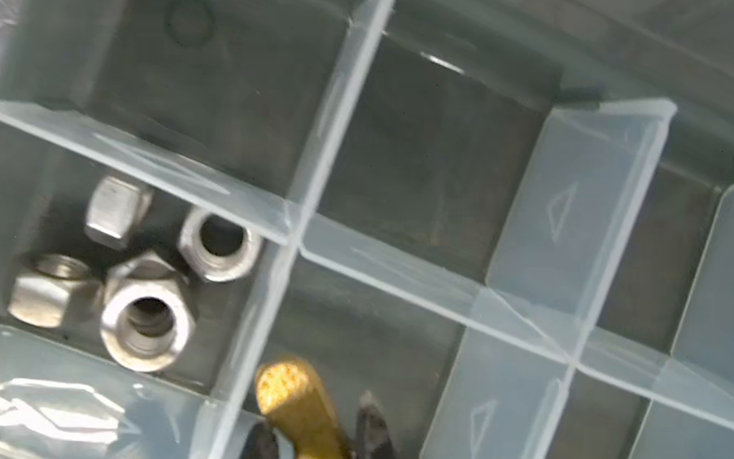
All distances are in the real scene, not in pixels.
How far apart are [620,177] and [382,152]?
68 millimetres

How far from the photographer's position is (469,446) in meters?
0.177

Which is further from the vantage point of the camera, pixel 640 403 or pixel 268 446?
pixel 640 403

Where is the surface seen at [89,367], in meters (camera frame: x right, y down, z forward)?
(-0.085, 0.039, 0.167)

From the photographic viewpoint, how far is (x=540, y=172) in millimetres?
184

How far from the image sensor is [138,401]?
16.3cm

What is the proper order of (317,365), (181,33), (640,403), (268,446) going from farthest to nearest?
(640,403) > (317,365) > (181,33) > (268,446)

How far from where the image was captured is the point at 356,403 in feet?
0.636

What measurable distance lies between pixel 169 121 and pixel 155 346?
0.063 meters

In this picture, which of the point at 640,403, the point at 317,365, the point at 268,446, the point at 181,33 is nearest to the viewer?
the point at 268,446

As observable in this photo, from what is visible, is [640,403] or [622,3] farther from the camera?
[640,403]

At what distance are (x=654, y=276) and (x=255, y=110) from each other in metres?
0.149

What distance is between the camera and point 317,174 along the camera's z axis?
123mm

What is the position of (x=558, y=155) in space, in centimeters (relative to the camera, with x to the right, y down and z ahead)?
(5.8, -2.3, 17.7)

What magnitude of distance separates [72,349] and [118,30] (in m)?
0.095

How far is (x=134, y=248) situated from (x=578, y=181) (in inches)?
5.29

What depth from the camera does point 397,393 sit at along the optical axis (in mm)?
197

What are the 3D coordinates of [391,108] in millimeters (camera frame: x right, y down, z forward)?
(8, -38, 179)

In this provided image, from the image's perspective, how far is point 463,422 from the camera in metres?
0.182

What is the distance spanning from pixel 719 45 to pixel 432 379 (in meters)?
0.148

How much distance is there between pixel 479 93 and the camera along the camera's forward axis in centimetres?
18.4

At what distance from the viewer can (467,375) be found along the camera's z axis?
0.189 m

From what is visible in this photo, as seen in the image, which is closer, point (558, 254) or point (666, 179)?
point (558, 254)
